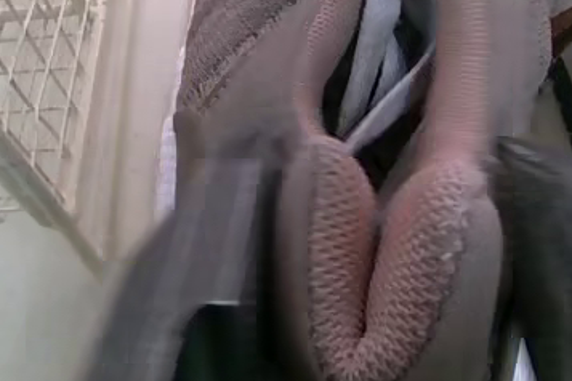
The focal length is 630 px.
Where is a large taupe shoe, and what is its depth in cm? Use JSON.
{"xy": [369, 37], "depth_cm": 9.7}
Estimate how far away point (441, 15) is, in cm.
9.5
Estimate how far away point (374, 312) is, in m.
0.067
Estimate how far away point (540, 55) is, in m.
0.103
